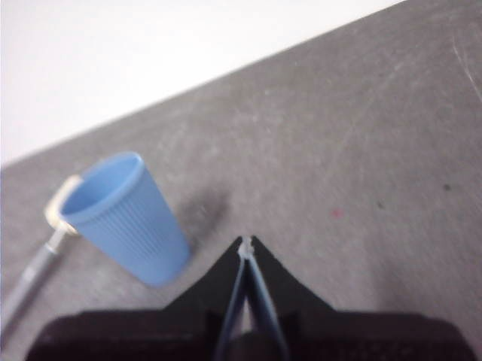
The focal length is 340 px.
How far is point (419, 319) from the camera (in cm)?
5.8
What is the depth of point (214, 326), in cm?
6.5
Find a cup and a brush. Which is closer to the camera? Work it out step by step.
Cup: at (129, 218), depth ≈ 27.6 cm
Brush: at (34, 270), depth ≈ 41.9 cm
Compare the depths: 27.6 < 41.9
Closer to the camera: cup
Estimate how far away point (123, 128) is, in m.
0.77
